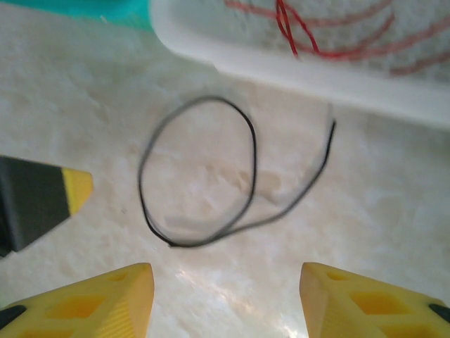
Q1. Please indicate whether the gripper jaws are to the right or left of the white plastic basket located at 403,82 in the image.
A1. left

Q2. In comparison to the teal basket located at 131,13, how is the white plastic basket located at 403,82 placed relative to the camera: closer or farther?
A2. closer

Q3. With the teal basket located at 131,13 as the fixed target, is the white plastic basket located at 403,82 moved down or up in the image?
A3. up

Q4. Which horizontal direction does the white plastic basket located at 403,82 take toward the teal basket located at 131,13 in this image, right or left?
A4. left

